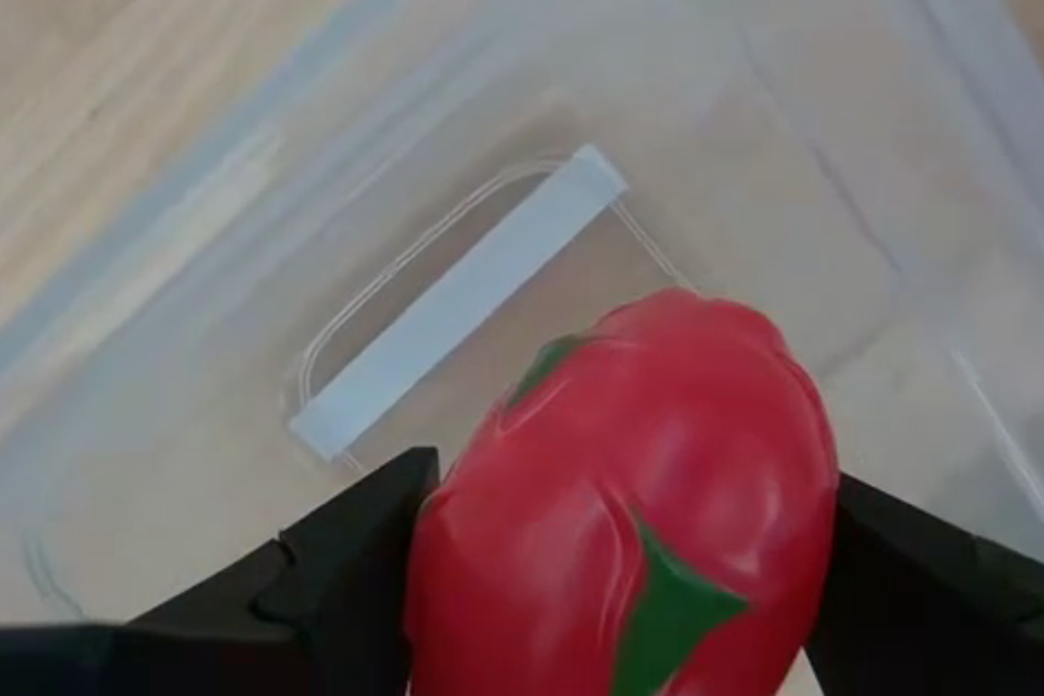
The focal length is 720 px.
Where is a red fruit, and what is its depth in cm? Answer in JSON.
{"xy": [622, 531], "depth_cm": 7.4}
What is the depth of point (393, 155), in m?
0.132
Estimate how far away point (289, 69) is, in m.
0.126
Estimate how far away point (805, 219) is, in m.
0.144
